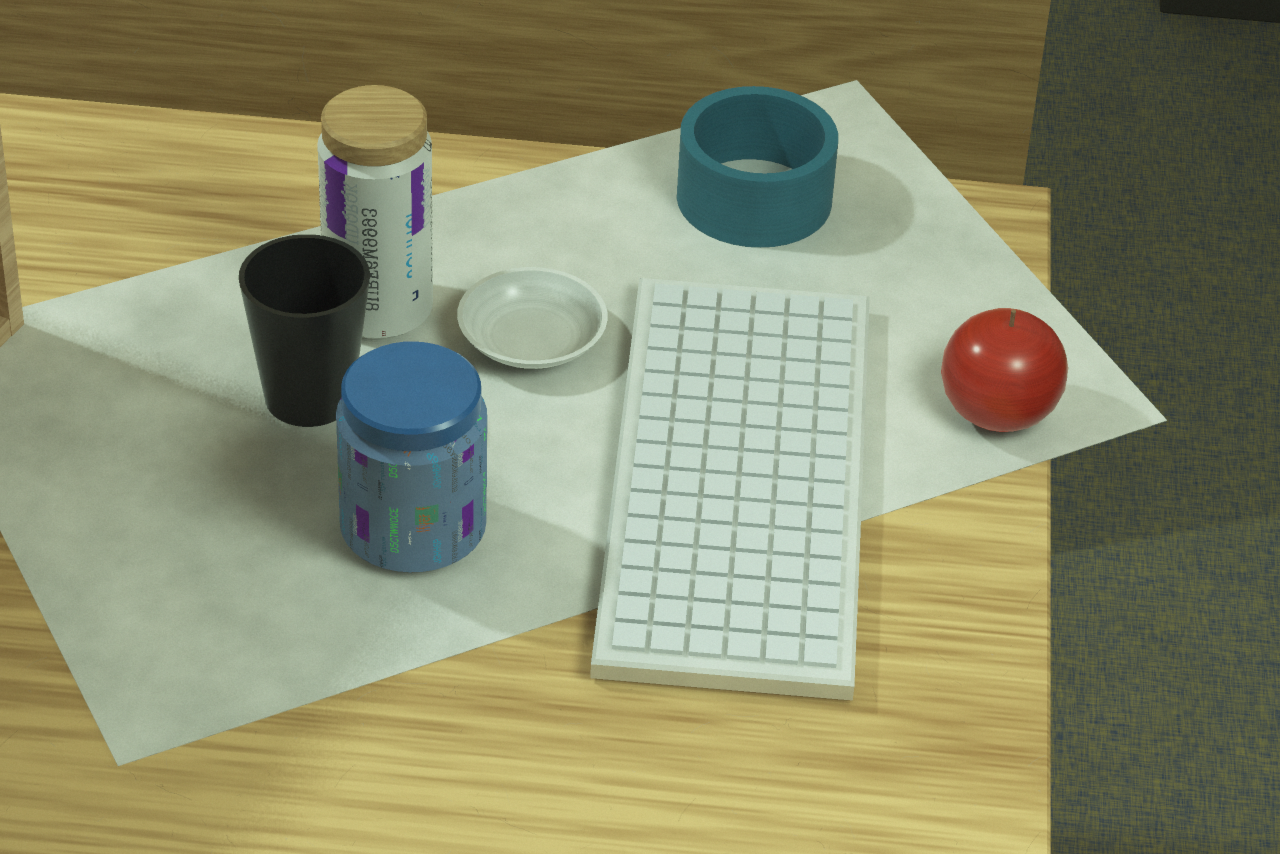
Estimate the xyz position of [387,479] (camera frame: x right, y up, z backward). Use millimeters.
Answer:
(-125, -26, -1564)

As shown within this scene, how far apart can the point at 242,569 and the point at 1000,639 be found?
1.270ft

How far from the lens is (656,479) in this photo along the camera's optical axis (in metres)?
1.648

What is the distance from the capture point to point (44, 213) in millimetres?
1820

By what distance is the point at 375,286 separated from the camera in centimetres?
171.5

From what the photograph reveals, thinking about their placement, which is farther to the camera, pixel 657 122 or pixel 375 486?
pixel 657 122

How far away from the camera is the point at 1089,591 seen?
8.245 feet

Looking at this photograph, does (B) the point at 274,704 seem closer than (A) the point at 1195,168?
Yes

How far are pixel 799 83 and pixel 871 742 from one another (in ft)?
2.595

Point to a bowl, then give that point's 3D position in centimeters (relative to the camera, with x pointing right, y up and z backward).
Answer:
(532, 317), at (-6.0, 6.1, -176.1)

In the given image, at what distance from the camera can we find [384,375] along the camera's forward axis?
5.166 feet

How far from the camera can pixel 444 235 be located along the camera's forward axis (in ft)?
5.965

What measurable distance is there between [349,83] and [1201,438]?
826 mm

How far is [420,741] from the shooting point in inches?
60.20

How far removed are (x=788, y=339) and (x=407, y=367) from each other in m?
0.253

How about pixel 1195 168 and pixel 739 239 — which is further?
pixel 1195 168

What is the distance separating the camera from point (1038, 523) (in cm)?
166.0

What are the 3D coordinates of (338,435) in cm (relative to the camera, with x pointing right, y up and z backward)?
(-15.1, -0.4, -157.8)
